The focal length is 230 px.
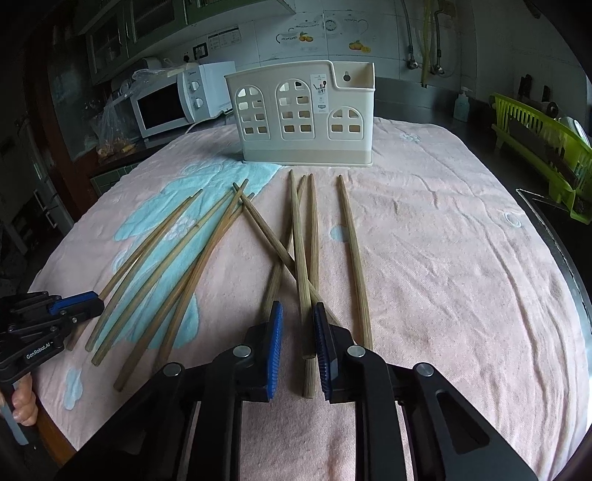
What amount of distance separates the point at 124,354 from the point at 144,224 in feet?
0.58

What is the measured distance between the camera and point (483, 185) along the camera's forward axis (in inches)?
9.36

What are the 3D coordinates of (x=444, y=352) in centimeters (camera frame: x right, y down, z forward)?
(9.4, 6.3, 11.1)

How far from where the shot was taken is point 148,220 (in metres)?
0.25

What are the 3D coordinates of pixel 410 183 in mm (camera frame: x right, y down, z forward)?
(140, -83, 243)

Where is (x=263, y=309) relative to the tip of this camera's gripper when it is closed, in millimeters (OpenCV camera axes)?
(-23, 2, 21)

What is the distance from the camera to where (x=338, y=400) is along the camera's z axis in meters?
0.07

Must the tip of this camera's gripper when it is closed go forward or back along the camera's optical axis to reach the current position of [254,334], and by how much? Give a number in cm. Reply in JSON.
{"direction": "back", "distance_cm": 3.6}

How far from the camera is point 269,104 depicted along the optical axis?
24.7 cm

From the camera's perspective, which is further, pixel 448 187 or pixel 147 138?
pixel 147 138

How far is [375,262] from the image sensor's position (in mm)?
168

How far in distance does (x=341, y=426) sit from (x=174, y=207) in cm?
29.3

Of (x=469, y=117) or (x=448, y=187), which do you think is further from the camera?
(x=469, y=117)

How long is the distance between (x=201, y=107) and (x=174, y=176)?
579 mm

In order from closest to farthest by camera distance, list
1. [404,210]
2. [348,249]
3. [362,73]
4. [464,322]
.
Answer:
1. [464,322]
2. [348,249]
3. [404,210]
4. [362,73]

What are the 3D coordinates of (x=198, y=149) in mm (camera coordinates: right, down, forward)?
(-210, -223, 429)

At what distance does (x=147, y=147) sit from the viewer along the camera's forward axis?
0.71 m

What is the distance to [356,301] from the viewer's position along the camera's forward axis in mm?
148

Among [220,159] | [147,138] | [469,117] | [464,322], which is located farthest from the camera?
[147,138]

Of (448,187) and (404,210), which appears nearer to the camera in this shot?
(404,210)

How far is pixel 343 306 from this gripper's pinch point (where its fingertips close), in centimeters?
3.6

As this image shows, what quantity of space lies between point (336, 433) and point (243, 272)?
5.25 inches

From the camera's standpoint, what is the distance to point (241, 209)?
9.23 inches

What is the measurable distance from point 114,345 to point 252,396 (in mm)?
159

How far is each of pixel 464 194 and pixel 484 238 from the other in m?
0.08

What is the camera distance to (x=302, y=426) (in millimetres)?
96

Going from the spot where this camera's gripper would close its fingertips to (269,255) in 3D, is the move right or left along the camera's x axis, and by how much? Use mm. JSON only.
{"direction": "left", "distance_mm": 22}
